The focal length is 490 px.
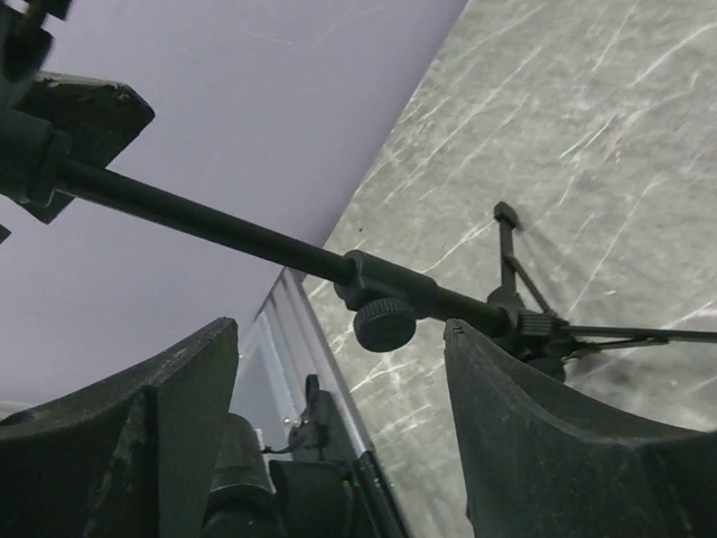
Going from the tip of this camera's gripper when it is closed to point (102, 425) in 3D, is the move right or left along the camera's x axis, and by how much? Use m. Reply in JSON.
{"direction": "left", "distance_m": 0.032}

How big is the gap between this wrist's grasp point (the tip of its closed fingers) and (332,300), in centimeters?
34.6

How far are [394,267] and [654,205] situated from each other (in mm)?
163

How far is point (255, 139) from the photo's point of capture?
50.8 centimetres

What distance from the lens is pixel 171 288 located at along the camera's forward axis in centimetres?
56.5

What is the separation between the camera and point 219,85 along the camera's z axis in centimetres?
46.8

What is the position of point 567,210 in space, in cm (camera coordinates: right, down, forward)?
(12.9, -3.6, 29.9)

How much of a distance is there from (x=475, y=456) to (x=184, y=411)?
0.211ft

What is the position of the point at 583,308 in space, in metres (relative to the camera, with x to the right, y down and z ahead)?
(0.126, 0.022, 0.272)

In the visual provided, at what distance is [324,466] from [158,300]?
308mm

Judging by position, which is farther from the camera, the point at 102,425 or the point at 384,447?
the point at 384,447

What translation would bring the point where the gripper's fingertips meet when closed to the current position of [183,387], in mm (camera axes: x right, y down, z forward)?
(-31, 7, -47)

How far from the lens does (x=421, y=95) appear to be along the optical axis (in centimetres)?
47.2

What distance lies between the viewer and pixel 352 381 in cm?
42.8

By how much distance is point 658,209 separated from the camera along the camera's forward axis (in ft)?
0.832

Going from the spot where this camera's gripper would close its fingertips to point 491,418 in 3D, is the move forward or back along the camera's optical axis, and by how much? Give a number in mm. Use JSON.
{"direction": "back", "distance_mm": 54}

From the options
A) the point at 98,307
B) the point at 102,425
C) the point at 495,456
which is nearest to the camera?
the point at 102,425

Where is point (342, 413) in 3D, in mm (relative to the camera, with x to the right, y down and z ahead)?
(-14, 124, 421)

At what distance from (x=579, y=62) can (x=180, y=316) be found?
0.492 m

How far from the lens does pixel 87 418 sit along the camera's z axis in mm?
73

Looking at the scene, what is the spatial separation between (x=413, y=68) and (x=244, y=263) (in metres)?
0.293

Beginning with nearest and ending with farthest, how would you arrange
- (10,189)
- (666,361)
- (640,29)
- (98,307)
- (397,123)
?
(10,189) < (666,361) < (640,29) < (397,123) < (98,307)

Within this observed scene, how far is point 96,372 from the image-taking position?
0.590 meters

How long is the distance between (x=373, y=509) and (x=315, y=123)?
14.75 inches

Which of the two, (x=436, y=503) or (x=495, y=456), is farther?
(x=436, y=503)

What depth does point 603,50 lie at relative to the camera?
312 mm
